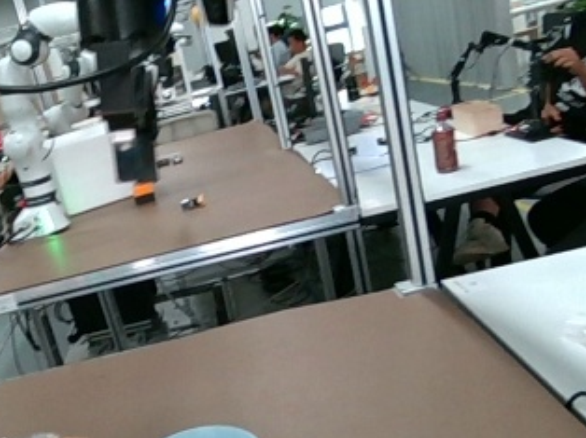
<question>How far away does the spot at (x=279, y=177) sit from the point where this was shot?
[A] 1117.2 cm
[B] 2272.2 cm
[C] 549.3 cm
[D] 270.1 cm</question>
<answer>[D]</answer>
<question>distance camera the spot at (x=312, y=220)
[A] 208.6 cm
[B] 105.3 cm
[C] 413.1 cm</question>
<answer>[A]</answer>
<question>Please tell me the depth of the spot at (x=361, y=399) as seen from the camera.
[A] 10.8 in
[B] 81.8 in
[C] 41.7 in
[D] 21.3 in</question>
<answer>[C]</answer>
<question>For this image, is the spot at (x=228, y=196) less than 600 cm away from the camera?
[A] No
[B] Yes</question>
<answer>[B]</answer>
